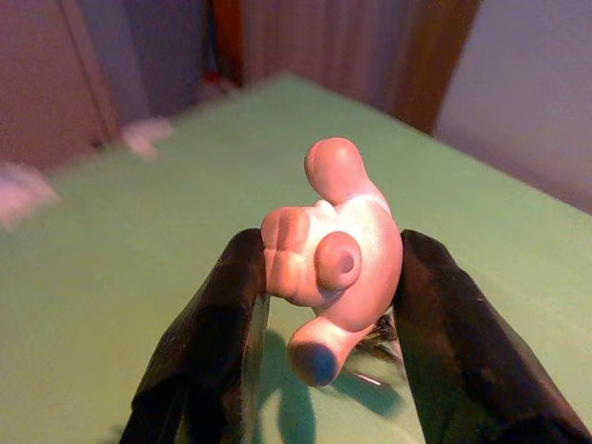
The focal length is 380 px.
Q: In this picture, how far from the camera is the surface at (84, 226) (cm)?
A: 29.1 centimeters or so.
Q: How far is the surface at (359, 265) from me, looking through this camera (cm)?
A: 8.3 centimeters or so.
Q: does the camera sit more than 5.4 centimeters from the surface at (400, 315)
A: Yes.
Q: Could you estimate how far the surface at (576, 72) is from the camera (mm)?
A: Looks like 330 millimeters.
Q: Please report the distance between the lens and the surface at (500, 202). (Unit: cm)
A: Estimated at 34.7 centimeters.
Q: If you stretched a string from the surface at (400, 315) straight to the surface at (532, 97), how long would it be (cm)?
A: About 36.7 centimeters, straight-line.
